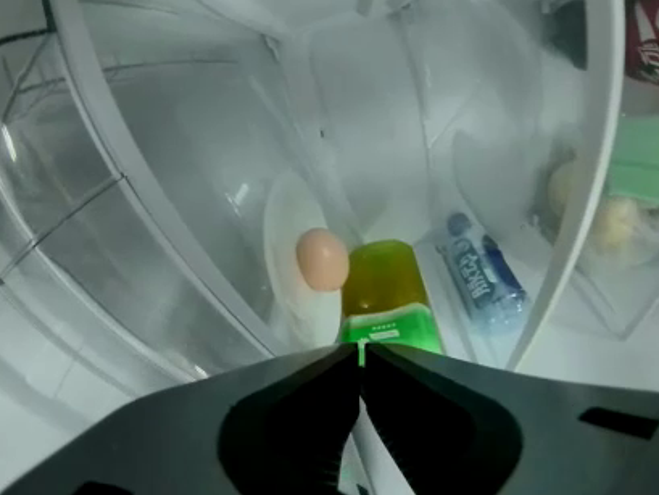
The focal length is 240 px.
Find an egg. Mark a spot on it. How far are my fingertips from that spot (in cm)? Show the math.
Where the fingertips would meet: pixel (381, 338), depth: about 11.0 cm
Egg: pixel (323, 258), depth: about 19.4 cm
Forward = object depth - fingertip depth = 19.4 - 11.0 = 8.4 cm
Right of the fingertips: about -4.2 cm
Down from the fingertips: about -2.7 cm
Straight-line distance = sqrt(forward^2 + right^2 + down^2) = sqrt(8.4^2 + (-4.2)^2 + (-2.7)^2) = 9.8 cm
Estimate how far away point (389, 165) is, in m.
0.370
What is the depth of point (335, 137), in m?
0.340
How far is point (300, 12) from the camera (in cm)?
17.9
